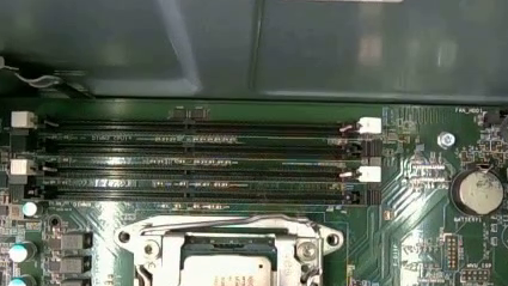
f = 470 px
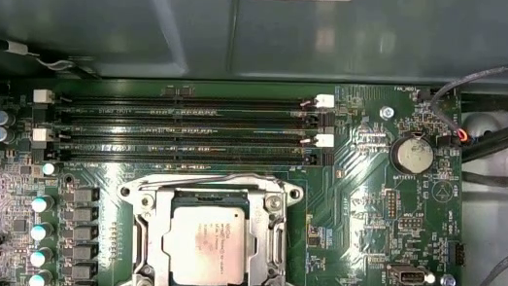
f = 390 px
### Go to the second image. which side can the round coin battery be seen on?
Right.

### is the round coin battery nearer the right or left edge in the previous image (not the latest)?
Right.

